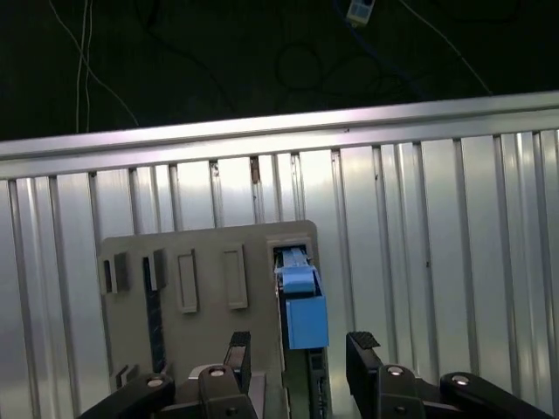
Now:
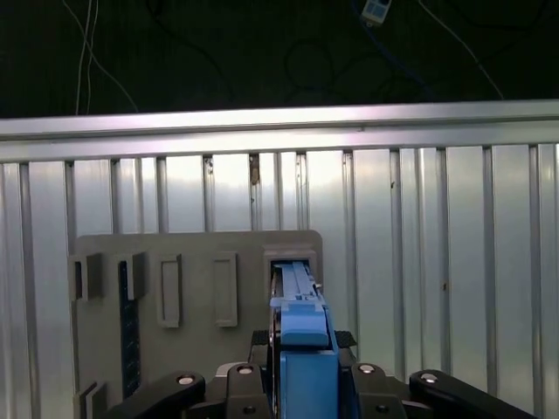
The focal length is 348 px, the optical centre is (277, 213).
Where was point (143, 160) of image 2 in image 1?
[157, 167]
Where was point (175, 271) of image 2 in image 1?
[191, 263]
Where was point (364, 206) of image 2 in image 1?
[353, 197]
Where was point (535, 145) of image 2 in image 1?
[499, 135]
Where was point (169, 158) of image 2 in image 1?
[179, 164]
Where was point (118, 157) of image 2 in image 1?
[135, 166]
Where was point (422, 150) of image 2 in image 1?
[400, 145]
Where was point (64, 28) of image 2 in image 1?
[60, 44]
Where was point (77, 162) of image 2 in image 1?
[99, 173]
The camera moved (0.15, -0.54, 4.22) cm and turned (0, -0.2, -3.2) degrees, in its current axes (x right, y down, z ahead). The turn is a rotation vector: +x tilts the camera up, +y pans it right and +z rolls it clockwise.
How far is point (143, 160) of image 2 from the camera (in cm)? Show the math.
Match in image 1: (157, 167)
Lens distortion: small
With the camera's turn undone = (157, 167) rotated by (0, 0.2, 3.2) degrees = (161, 160)
Parallax in x = 161 - 143 = 18 px
Pixels from centre = 161 - 277 = -116 px
Depth = (focal length * move right - pixels from centre * move ahead) / parallax = (348 * 0.15 - (-116) * 4.22) / 18 = (52.2 - (-489.52)) / 18 = 541.72 / 18 = 30.1 cm
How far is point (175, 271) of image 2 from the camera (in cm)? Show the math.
Match in image 1: (191, 263)
Lens distortion: small
With the camera's turn undone = (191, 263) rotated by (0, 0.2, 3.2) degrees = (190, 258)
Parallax in x = 190 - 175 = 15 px
Pixels from centre = 190 - 277 = -87 px
Depth = (focal length * move right - pixels from centre * move ahead) / parallax = (348 * 0.15 - (-87) * 4.22) / 15 = (52.2 - (-367.14)) / 15 = 419.34 / 15 = 28.0 cm
